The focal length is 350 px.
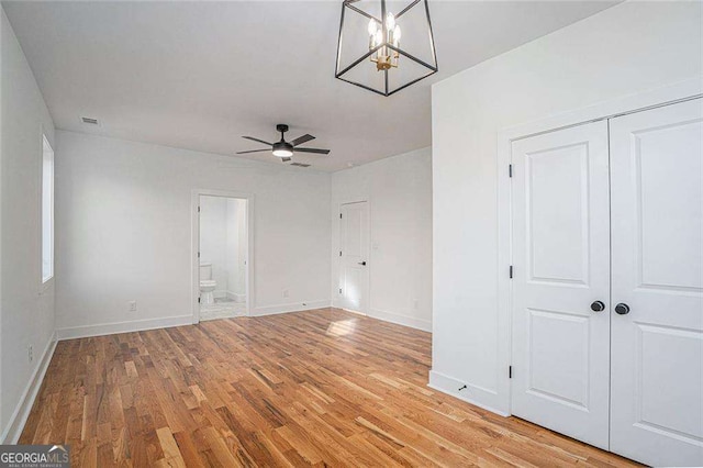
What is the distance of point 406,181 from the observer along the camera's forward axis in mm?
5832

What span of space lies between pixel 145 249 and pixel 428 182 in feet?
14.6

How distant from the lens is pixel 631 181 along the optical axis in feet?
7.09

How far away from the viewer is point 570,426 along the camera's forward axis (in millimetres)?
2381

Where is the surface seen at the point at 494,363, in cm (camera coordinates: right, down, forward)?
(114, 102, 278)

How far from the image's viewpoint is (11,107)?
7.89ft

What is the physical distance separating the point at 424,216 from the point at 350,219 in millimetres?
1828

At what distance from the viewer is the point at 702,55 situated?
192cm

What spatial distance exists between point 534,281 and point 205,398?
2827 mm

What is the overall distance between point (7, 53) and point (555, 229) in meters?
3.89

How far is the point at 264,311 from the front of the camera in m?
6.41

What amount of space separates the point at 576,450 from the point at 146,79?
442 centimetres

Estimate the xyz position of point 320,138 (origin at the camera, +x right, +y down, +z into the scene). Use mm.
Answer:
(-448, -1360, 5027)

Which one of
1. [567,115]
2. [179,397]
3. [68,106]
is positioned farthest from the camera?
[68,106]

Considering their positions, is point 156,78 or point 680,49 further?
point 156,78

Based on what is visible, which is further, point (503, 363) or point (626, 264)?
point (503, 363)

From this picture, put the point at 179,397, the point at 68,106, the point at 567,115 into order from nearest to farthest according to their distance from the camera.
the point at 567,115 < the point at 179,397 < the point at 68,106

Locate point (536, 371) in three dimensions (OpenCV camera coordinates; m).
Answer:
(1.35, 1.00, 2.56)

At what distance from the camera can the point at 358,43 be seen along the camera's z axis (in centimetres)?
261

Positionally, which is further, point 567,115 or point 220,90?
point 220,90

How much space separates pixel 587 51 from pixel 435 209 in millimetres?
1569

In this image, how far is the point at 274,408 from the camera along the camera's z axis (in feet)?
9.27

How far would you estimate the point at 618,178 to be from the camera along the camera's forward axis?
2.21 meters
